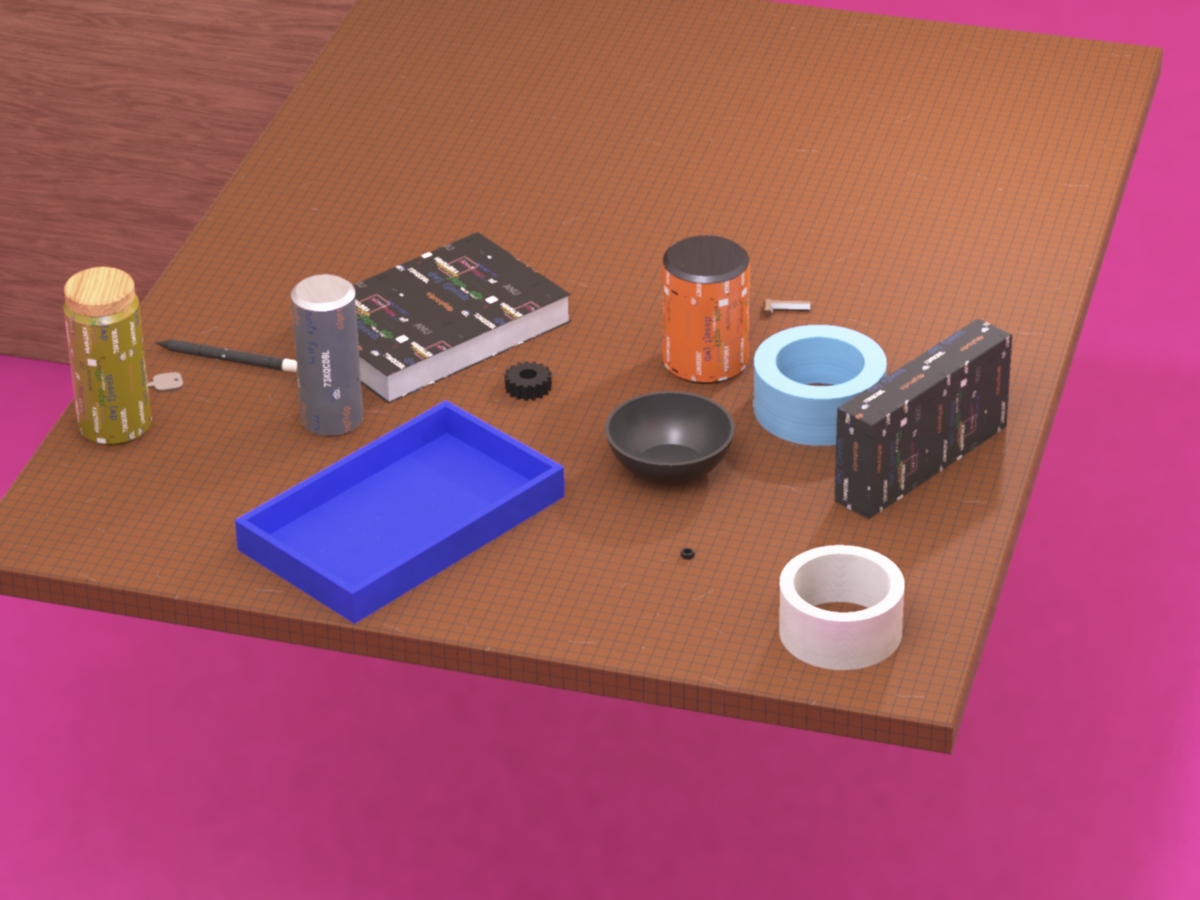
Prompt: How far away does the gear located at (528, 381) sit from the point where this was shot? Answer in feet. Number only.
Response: 9.8

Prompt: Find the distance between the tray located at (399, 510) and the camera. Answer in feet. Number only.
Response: 9.4

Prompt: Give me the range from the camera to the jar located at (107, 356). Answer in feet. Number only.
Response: 9.5

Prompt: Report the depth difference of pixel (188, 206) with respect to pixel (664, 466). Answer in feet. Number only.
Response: 3.8

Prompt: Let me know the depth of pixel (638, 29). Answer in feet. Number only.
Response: 11.6

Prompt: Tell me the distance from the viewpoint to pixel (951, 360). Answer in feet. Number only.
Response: 9.4

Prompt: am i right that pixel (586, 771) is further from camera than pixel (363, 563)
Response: Yes

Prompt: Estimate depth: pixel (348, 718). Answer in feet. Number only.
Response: 12.0

